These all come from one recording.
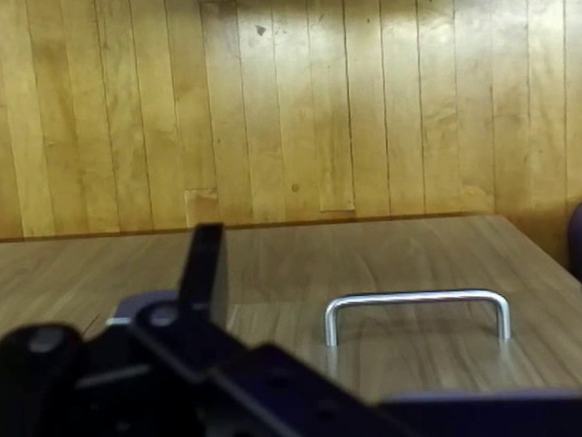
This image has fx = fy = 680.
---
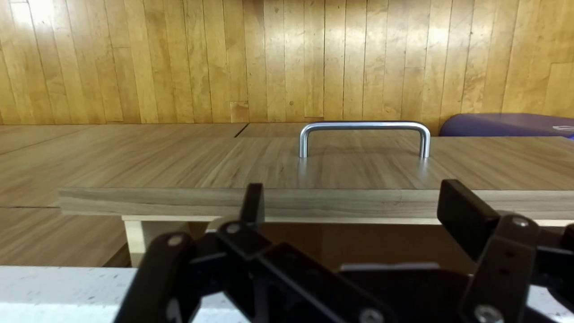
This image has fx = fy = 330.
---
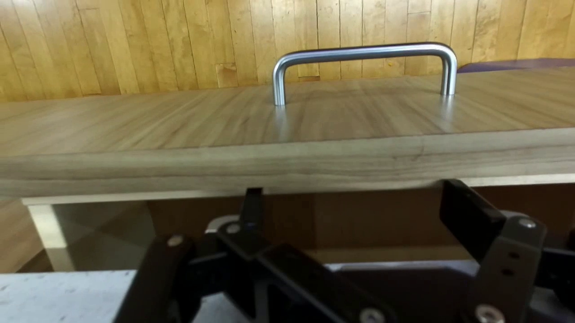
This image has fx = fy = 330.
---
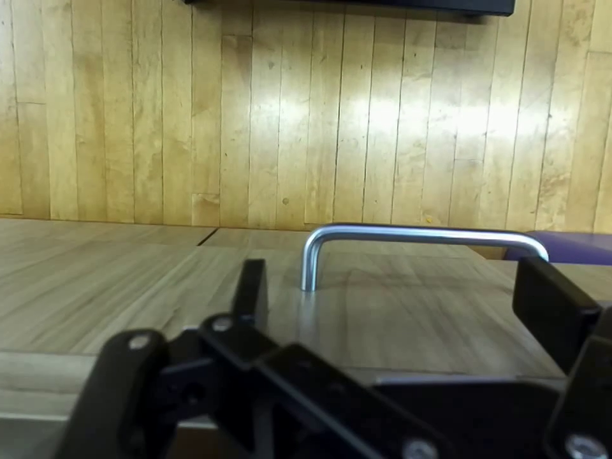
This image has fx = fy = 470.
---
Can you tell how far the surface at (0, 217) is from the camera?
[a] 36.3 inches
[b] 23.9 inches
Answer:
[a]
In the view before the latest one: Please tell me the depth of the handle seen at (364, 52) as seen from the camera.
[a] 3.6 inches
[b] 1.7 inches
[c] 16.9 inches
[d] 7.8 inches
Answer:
[d]
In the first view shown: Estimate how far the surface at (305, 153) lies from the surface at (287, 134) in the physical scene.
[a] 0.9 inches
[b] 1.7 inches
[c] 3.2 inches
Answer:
[b]
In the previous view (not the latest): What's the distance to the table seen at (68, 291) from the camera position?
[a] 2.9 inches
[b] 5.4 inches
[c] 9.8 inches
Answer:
[b]
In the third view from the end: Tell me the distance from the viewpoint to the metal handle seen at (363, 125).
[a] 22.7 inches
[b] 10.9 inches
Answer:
[b]
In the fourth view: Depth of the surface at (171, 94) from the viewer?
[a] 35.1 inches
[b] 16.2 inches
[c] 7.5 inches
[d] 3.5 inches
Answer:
[a]
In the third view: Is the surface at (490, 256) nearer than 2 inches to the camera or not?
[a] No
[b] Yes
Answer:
[a]
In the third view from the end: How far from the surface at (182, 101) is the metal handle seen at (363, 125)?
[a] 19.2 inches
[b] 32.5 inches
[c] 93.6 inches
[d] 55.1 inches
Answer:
[b]
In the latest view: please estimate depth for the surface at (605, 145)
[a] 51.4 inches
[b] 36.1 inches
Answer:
[b]
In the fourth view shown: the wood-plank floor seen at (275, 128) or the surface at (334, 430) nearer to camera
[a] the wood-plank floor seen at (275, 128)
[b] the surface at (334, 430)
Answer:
[b]
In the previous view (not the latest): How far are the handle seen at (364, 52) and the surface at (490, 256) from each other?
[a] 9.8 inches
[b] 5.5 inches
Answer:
[b]
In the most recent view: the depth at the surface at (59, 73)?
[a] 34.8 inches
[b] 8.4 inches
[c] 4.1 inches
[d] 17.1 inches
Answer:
[a]
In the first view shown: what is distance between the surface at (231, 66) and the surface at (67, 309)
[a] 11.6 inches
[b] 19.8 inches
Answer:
[b]
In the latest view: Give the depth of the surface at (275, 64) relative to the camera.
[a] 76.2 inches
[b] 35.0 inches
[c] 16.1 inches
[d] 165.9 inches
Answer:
[b]
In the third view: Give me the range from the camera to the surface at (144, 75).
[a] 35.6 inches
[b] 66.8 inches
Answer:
[a]
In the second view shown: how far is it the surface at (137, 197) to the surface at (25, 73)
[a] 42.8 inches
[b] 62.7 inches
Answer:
[a]
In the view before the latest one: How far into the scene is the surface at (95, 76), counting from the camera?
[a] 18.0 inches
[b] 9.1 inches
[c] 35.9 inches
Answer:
[c]
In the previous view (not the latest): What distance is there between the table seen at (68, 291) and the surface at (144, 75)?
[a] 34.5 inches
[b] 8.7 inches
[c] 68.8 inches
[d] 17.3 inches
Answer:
[a]
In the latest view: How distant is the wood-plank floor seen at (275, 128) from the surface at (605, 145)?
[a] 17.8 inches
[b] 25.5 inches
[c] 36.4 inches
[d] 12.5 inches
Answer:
[b]
